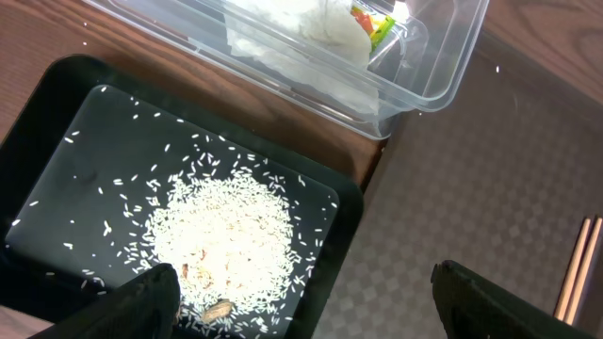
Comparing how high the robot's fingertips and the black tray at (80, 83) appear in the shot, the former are lower.
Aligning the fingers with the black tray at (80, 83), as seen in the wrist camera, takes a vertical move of 26 mm up.
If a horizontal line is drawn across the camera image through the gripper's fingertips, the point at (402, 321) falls below it.
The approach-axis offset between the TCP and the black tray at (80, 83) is 192 mm.
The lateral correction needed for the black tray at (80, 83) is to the left.
